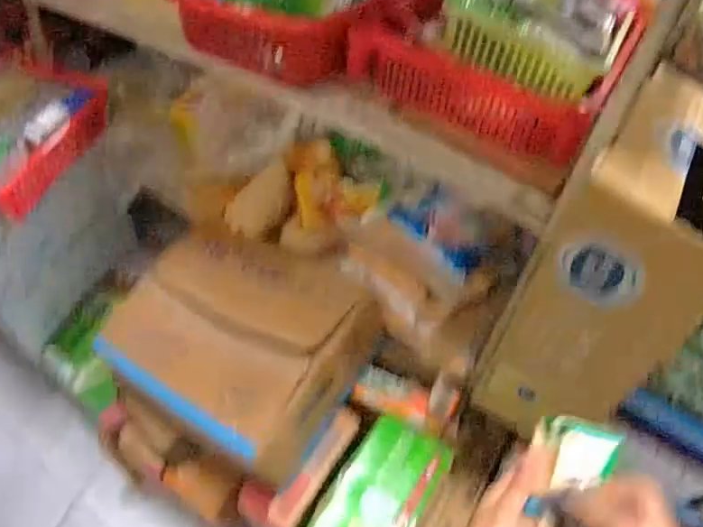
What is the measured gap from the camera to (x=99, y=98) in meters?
0.973

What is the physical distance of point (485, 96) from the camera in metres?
0.633

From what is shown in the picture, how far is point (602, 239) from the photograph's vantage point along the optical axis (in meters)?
0.466

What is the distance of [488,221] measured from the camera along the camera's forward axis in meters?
0.798

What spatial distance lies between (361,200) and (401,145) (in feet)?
1.169

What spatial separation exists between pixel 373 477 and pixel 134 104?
2.795 ft

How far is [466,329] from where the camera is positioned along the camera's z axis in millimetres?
858

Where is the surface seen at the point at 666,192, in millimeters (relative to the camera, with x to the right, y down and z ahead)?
(280, -74, 445)

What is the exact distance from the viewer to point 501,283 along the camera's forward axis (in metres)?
0.806

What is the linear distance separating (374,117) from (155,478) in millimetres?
782

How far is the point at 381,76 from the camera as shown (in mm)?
669

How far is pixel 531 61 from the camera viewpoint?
24.62 inches

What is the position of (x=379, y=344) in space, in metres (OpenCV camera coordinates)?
(0.046, 0.136, 0.929)

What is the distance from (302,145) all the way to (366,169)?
141 millimetres

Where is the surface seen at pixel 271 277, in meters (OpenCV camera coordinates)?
(-0.128, 0.020, 0.891)

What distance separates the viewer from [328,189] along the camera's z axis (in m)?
1.014
